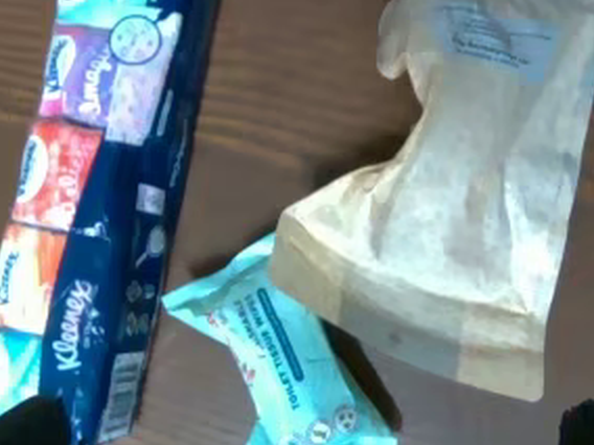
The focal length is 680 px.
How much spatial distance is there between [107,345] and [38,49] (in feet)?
0.663

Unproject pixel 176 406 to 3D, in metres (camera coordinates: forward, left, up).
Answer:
(0.394, 0.068, -0.105)

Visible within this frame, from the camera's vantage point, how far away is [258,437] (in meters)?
0.338

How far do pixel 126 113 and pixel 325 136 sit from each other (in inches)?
4.44

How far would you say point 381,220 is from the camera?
0.336 meters

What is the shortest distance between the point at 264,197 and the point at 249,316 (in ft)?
0.270

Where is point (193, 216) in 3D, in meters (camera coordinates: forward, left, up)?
(0.402, 0.061, 0.004)

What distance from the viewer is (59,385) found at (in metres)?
0.344

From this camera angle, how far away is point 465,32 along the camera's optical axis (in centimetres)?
33.3

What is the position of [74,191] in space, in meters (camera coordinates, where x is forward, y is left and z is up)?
(0.346, 0.113, 0.016)

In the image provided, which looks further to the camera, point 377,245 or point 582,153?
point 582,153

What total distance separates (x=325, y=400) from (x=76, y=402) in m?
0.124

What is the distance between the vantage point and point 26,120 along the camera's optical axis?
1.398 ft

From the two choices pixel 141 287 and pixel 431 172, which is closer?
pixel 431 172

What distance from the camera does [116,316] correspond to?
13.92 inches

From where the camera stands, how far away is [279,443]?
334 millimetres

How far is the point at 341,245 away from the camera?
0.340 metres

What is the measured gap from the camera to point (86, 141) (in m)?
0.349

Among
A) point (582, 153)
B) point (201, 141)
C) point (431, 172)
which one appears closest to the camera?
point (431, 172)

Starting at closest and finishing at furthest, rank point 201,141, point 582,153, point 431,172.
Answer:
point 431,172 < point 582,153 < point 201,141

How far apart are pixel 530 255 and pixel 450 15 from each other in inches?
5.25

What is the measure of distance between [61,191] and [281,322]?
0.425ft

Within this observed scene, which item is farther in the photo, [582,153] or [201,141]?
[201,141]
